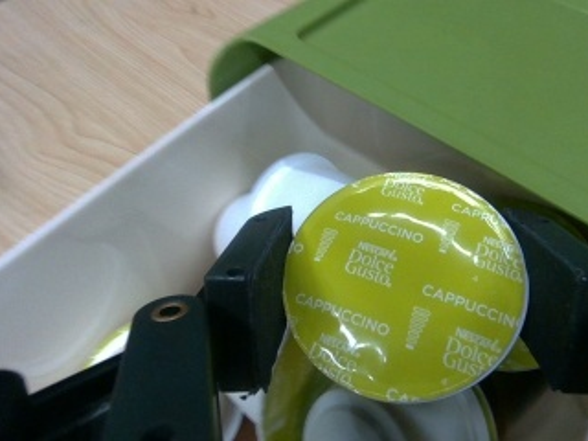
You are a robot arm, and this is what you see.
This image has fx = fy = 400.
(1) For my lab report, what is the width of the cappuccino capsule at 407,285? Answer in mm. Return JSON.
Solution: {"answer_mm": 52}
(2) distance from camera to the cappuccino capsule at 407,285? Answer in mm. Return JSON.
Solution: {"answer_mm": 84}
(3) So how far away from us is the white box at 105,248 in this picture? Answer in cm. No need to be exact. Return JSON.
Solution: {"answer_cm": 12}
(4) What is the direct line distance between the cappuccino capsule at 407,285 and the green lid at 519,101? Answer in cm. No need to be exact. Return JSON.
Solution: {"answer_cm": 7}
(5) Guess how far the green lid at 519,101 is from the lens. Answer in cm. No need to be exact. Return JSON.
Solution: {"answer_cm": 12}
